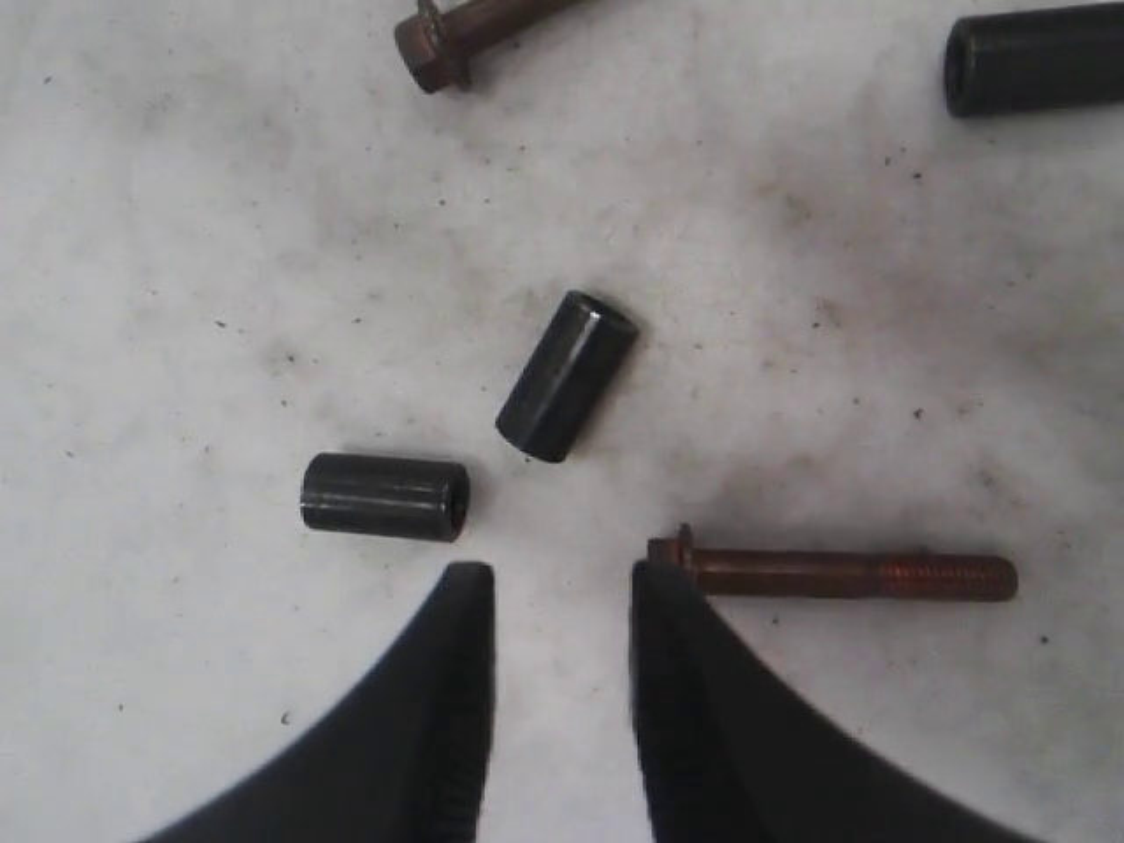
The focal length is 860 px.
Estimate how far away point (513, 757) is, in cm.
20.8
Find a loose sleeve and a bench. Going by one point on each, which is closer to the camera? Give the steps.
Loose sleeve: at (564, 374), depth: about 17.6 cm
Bench: at (213, 264), depth: about 20.1 cm
Comparison: 17.6 < 20.1
Closer to the camera: loose sleeve
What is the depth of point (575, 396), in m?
0.176
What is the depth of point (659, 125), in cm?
17.8
